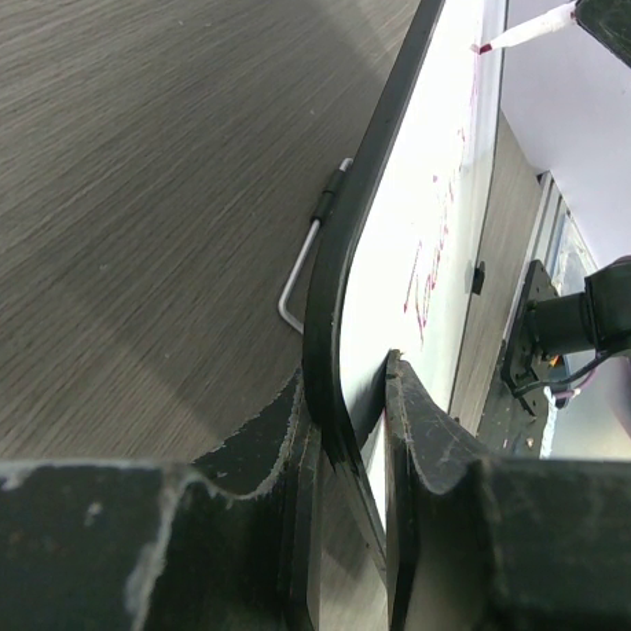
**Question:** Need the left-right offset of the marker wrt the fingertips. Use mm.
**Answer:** right: 96

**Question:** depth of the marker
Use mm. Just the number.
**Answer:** 253

